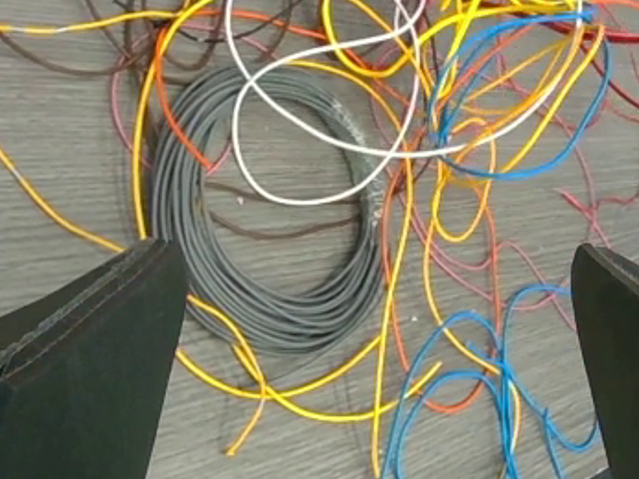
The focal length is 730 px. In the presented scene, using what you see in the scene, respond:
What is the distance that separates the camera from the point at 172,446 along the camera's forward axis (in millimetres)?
266

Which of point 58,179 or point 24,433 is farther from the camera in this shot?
point 58,179

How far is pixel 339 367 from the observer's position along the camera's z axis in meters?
0.312

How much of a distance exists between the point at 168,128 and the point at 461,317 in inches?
6.94

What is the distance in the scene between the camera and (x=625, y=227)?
1.595 feet

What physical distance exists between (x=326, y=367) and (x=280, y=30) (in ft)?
0.497

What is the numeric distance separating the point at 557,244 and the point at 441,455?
15.9 cm

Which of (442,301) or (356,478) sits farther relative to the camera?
(442,301)

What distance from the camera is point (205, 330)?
0.281m

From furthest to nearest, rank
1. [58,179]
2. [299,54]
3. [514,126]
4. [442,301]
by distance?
[514,126], [442,301], [299,54], [58,179]

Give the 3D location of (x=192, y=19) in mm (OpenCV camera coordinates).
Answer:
(-53, -92, 301)

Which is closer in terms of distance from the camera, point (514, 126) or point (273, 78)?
point (273, 78)

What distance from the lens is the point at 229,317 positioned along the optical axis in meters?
0.278

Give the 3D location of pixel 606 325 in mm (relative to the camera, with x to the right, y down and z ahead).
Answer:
(51, 15, 126)

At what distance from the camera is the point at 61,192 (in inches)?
10.14

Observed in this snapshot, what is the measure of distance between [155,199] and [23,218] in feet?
0.147

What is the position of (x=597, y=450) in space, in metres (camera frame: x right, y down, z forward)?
(0.162, 0.123, 0.418)

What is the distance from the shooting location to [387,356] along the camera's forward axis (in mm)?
334

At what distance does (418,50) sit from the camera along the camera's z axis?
37.8cm

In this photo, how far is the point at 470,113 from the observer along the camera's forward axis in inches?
15.86

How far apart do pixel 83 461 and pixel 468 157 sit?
0.318 m

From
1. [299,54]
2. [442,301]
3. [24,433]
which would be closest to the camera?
[24,433]

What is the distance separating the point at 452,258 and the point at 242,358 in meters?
0.134
